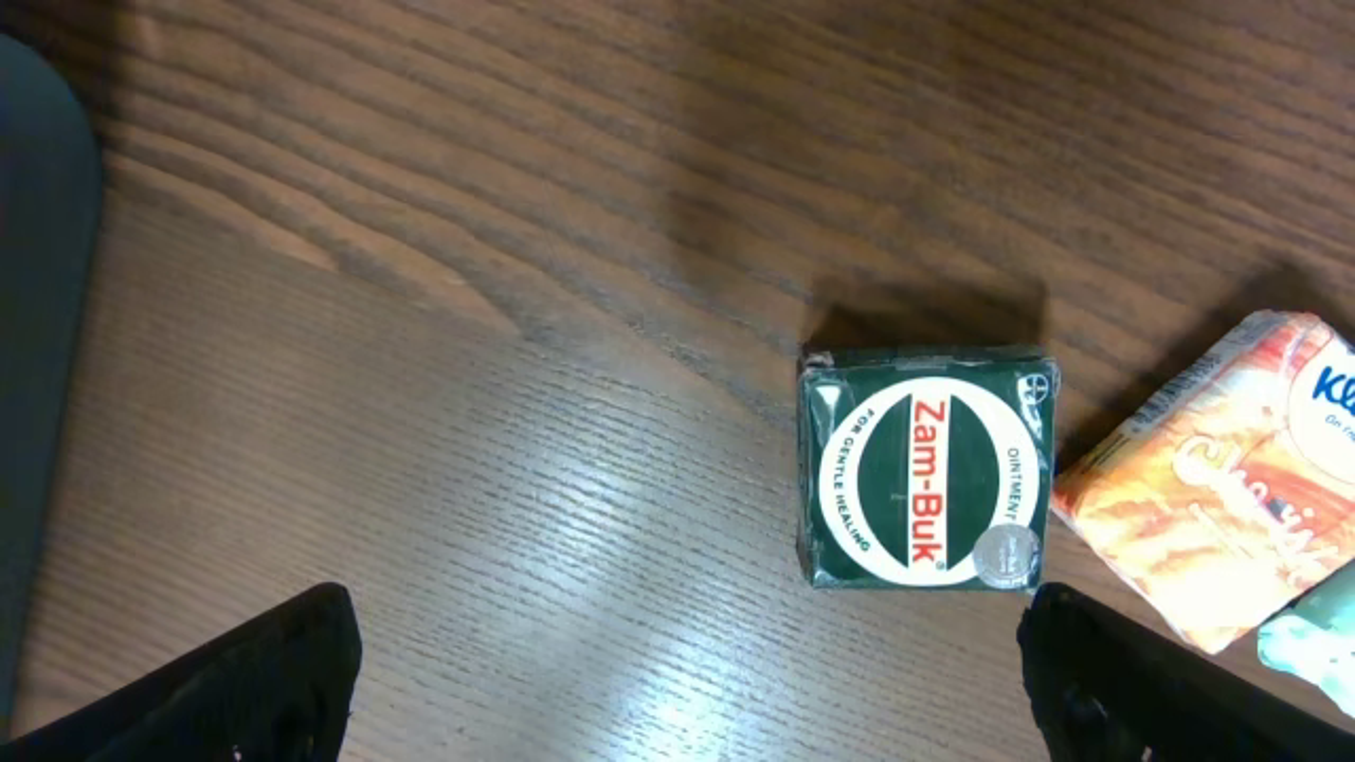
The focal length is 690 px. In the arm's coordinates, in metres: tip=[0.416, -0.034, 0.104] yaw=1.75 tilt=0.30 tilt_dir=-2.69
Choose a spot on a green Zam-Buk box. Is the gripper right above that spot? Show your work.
Green Zam-Buk box: at (924, 420)
Going straight down, the gripper lands at: (712, 434)
Offset right in the picture ≈ 0.054 m
Offset up in the picture ≈ 0.013 m
Picture right, in the arm's axes = (cos(yaw), sin(yaw)) = (cos(1.75), sin(1.75)) = (-0.178, 0.984)
Picture up, in the arm's axes = (-sin(yaw), cos(yaw)) = (-0.984, -0.178)
Move = offset right · picture right + offset up · picture up = 0.054 · (-0.178, 0.984) + 0.013 · (-0.984, -0.178) = (-0.022, 0.051) m
New position = tip + move = (0.416, -0.034) + (-0.022, 0.051) = (0.394, 0.017) m
Distance to move = √((-0.022)² + 0.051²) = 0.056 m
Lined up (within 0.02 m)? 0.056 ≥ 0.02, so no
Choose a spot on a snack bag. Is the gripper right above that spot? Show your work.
Snack bag: at (1207, 500)
Going straight down, the gripper lands at: (712, 434)
Offset right in the picture ≈ 0.123 m
Offset up in the picture ≈ -0.005 m
Picture right, in the arm's axes = (cos(yaw), sin(yaw)) = (cos(1.75), sin(1.75)) = (-0.178, 0.984)
Picture up, in the arm's axes = (-sin(yaw), cos(yaw)) = (-0.984, -0.178)
Move = offset right · picture right + offset up · picture up = 0.123 · (-0.178, 0.984) + (-0.005) · (-0.984, -0.178) = (-0.017, 0.122) m
New position = tip + move = (0.416, -0.034) + (-0.017, 0.122) = (0.399, 0.088) m
Distance to move = √((-0.017)² + 0.122²) = 0.123 m
Lined up (within 0.02 m)? 0.123 ≥ 0.02, so no
